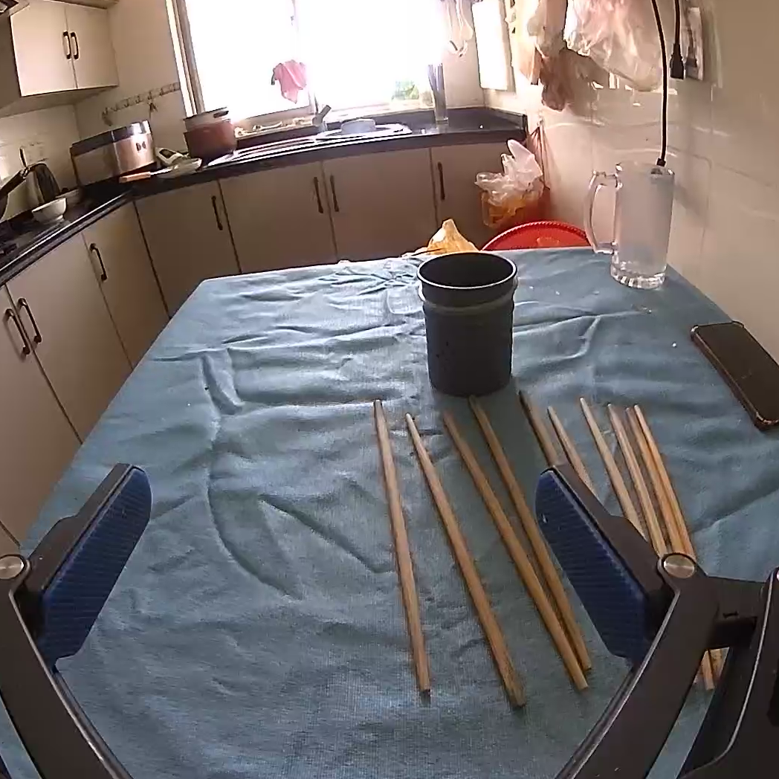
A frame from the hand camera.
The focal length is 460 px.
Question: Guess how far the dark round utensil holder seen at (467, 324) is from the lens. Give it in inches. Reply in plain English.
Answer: The camera sees the dark round utensil holder seen at (467, 324) at a depth of 13 in.

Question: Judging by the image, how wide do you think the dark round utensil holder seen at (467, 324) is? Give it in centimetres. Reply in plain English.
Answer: The real width of the dark round utensil holder seen at (467, 324) is roughly 7 cm.

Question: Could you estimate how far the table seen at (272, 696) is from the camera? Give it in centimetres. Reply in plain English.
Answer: The table seen at (272, 696) appears at a camera distance of 18 cm.

